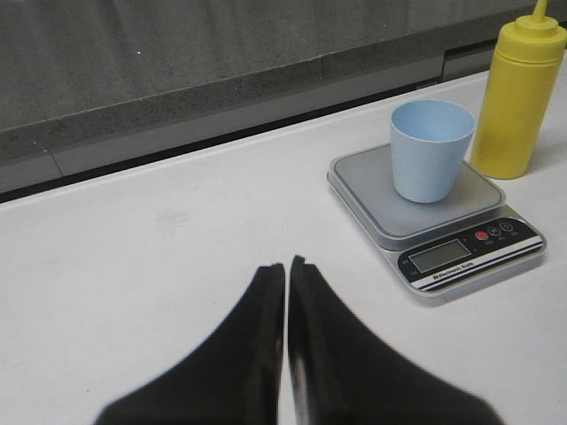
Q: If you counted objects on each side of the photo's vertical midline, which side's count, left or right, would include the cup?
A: right
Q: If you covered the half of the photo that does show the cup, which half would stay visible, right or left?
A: left
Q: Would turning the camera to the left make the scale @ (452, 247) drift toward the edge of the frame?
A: yes
